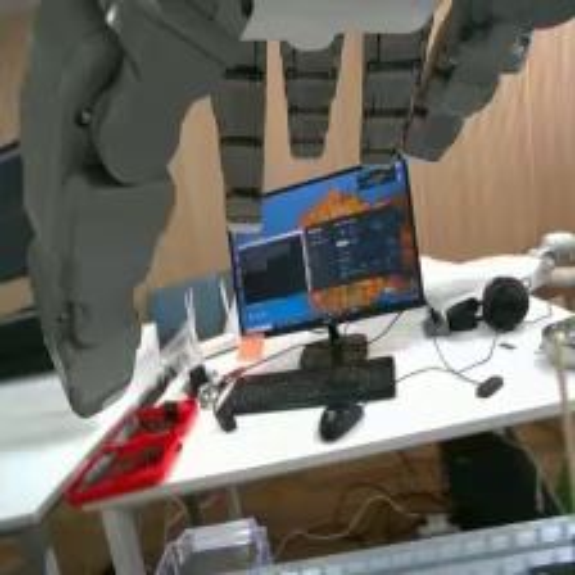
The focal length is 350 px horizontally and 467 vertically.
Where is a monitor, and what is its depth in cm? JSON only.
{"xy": [342, 247], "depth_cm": 101.6}
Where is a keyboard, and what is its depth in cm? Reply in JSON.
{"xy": [373, 381], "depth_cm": 83.4}
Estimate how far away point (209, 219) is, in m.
2.774
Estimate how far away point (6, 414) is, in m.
1.017
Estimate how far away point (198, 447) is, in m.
0.791
